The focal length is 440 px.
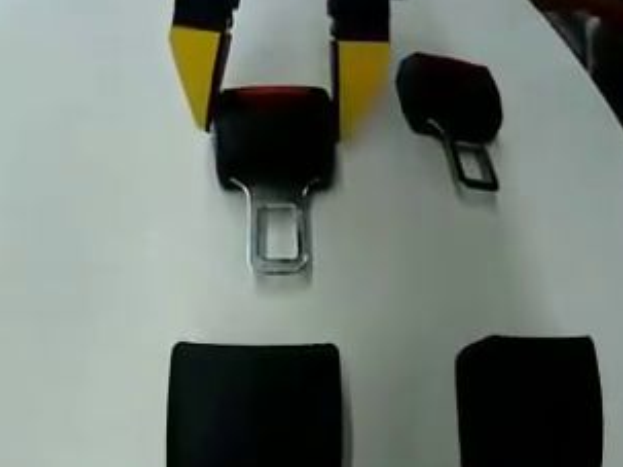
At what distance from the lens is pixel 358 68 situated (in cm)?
17.2

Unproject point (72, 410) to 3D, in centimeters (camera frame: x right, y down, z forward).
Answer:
(-8.5, 6.3, 13.0)

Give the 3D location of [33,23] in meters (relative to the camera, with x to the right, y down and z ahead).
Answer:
(-0.208, -0.178, 0.265)

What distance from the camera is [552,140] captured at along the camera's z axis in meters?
0.24

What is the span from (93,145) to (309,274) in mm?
126

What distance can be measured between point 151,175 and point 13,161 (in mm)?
83

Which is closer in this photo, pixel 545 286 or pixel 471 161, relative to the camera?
pixel 545 286

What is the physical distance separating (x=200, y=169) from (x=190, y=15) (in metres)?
0.07

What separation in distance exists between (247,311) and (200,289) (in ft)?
0.07

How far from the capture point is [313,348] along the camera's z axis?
12.2cm

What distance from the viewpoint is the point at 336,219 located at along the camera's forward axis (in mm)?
185

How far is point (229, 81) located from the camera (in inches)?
8.98

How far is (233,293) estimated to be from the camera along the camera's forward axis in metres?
0.16

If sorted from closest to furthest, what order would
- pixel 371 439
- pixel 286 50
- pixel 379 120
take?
pixel 371 439, pixel 379 120, pixel 286 50

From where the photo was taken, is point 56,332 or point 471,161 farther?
point 471,161

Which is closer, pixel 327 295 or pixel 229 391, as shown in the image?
pixel 229 391

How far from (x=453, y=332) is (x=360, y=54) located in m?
0.12

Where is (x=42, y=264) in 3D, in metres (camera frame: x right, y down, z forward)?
(-0.114, 0.010, 0.159)

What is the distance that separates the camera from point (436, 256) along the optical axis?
0.18m

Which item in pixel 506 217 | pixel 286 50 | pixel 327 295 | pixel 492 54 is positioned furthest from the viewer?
pixel 492 54

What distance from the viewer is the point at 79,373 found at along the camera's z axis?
138mm

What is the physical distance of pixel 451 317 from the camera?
167 millimetres

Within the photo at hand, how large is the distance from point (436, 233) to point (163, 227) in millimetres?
118
